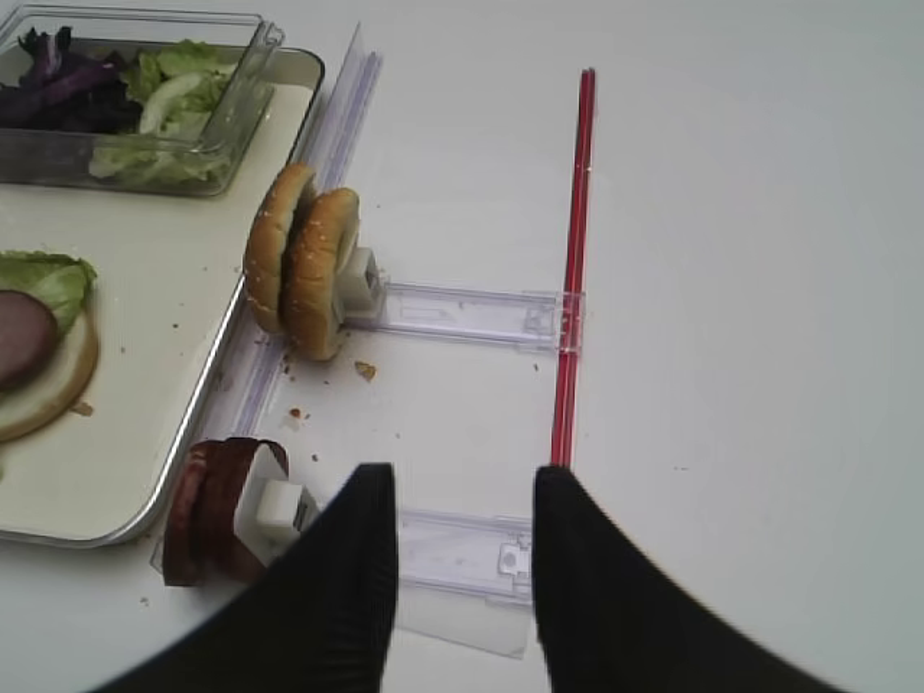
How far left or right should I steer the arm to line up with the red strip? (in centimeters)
right: 5.2
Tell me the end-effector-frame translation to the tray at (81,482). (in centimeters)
left: 19.0, down: 12.9 and forward: 20.2
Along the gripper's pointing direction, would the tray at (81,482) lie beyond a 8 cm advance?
Yes.
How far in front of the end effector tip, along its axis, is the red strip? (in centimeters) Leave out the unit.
22.0
